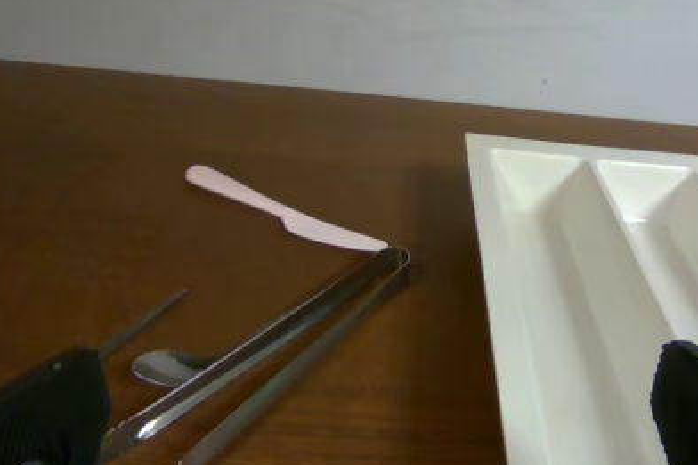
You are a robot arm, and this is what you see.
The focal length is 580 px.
Operator: How far ahead of the fingertips is the metal utensil handle at pixel (x=230, y=428), measured along the gripper's pointing direction in inches? Tell me briefly.
Robot: 4.5 inches more.
Operator: Tell me whether the metal utensil handle at pixel (x=230, y=428) is above or below the gripper axis in the wrist view, and how far. (in inches) Tell me briefly.
Robot: That's 5.9 inches down, gripper frame.
Operator: If the gripper were to line up with the metal utensil handle at pixel (x=230, y=428), would it shift left or right? Tell me briefly.
Robot: Left!
